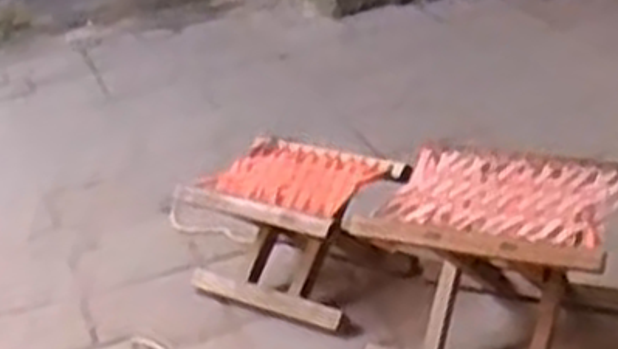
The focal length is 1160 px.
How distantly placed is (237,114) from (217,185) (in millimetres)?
720

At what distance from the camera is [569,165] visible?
5.351ft

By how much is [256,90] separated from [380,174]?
32.58 inches

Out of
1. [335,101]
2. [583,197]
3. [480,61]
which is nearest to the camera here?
[583,197]

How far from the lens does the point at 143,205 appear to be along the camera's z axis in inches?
85.95

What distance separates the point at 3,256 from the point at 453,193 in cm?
84.9

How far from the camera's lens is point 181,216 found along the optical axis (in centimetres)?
213.6

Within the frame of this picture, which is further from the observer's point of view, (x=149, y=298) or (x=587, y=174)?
(x=149, y=298)

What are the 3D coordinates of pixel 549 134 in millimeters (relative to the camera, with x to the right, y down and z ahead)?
(492, -82, 2412)

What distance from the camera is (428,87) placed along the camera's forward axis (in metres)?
2.628

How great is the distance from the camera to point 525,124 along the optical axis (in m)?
2.440

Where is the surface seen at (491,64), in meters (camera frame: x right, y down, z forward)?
(0.433, -0.260, 2.790)

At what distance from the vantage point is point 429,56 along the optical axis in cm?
280.8

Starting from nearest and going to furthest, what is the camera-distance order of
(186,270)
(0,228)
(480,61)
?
(186,270) < (0,228) < (480,61)

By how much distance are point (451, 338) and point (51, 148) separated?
45.49 inches

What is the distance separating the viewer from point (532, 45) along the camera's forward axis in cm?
291.1

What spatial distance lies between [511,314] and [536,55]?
126.3 centimetres

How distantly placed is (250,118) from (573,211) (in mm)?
1050

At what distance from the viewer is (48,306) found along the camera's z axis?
1.850 m

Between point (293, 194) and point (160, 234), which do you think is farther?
point (160, 234)

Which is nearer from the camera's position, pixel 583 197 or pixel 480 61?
pixel 583 197

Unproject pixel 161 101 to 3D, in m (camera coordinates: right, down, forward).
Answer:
(-0.332, -0.164, 2.616)

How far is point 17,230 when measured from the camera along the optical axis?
2109mm
